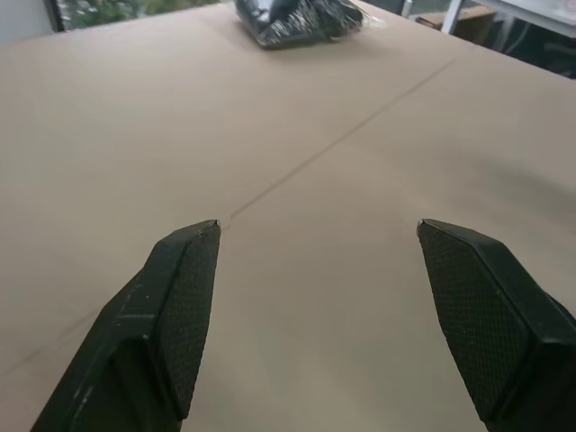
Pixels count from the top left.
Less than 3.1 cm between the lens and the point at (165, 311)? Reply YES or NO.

NO

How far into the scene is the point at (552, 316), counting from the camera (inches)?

2.4 in

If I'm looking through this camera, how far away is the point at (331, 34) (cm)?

52.3 cm

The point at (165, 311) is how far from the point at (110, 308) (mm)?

10 mm

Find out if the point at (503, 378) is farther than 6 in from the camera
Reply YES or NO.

NO

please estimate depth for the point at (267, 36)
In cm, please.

48.7 cm

